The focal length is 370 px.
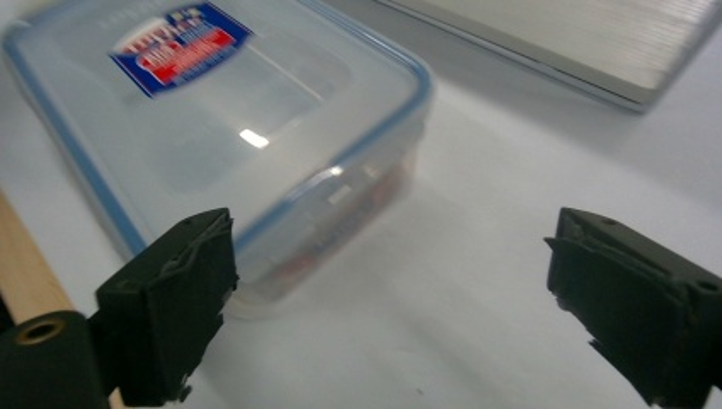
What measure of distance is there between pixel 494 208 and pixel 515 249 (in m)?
0.023

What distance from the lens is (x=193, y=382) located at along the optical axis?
16.0 centimetres

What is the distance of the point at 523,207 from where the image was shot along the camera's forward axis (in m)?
0.186

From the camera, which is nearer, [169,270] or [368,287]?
[169,270]

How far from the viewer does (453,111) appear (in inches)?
8.72

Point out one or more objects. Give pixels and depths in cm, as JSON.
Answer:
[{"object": "box", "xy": [212, 111], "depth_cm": 14.1}]

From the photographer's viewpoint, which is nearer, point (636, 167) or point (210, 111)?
point (210, 111)

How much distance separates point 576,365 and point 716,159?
13.5 cm

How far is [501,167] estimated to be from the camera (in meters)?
0.199

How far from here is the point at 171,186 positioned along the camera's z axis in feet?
0.419

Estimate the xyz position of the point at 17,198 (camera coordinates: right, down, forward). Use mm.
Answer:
(-204, -3, 219)

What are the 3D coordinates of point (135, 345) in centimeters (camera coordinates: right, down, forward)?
(-3.7, 2.3, 6.0)

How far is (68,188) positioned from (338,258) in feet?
0.562

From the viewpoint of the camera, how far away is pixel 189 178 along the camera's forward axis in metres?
0.129

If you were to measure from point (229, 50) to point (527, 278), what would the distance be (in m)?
0.166

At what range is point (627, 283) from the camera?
0.225ft

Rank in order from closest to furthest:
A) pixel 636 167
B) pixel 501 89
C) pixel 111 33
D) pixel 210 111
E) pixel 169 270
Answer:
pixel 169 270 < pixel 210 111 < pixel 111 33 < pixel 636 167 < pixel 501 89

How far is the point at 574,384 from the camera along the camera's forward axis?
0.479ft
